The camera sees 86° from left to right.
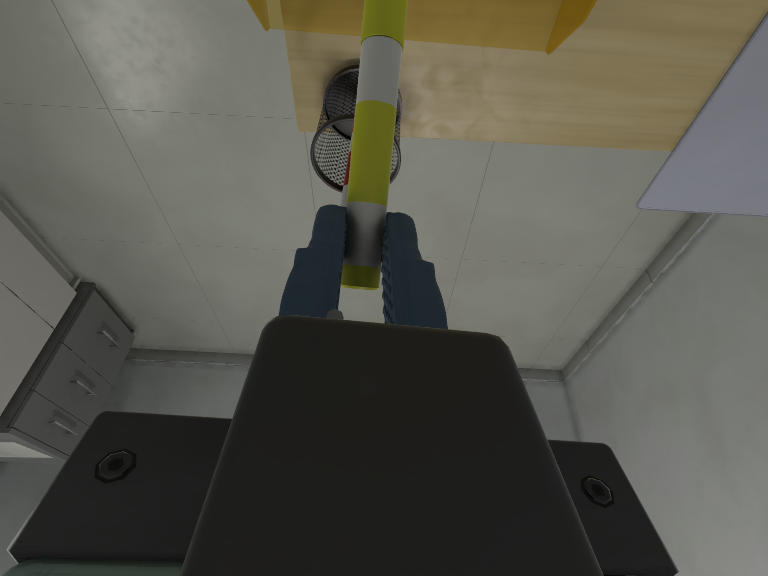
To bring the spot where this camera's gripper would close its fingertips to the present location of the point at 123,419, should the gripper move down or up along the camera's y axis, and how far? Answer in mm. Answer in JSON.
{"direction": "down", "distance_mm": 43}

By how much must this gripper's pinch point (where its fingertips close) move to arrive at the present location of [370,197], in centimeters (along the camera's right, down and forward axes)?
(0.3, -1.0, -1.1)

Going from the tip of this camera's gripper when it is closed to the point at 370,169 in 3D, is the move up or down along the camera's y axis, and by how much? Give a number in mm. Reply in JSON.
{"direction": "up", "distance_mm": 20}

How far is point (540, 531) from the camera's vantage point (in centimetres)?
3.2

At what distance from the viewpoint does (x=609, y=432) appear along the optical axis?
197.2cm

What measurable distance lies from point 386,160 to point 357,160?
1.1 cm

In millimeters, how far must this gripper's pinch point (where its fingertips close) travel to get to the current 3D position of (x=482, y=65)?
314

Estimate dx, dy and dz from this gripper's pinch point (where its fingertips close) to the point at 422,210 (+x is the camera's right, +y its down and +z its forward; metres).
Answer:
(0.152, -0.266, 1.369)

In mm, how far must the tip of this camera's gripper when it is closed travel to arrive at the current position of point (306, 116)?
329

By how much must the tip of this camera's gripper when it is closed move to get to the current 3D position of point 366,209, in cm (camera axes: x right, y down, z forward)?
(0.1, -0.5, -1.1)

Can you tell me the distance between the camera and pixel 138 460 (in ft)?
0.180

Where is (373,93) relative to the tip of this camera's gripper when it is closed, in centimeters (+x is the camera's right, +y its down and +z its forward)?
(0.4, -4.9, -1.3)

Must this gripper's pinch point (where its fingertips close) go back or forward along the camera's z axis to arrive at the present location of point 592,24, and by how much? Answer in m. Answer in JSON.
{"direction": "forward", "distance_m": 0.198}

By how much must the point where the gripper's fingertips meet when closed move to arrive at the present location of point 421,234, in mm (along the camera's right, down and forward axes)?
(157, -189, 1468)

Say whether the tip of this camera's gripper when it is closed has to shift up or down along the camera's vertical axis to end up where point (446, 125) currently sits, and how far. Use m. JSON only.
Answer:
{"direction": "up", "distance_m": 0.152}

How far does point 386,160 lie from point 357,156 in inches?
0.44

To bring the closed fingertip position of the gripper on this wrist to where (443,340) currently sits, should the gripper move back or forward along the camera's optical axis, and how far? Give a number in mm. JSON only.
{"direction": "back", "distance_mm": 117}

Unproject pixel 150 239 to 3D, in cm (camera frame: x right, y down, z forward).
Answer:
(-97.8, -20.3, 171.8)

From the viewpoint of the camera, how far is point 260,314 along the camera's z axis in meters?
2.137

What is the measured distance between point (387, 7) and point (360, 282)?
0.103 metres
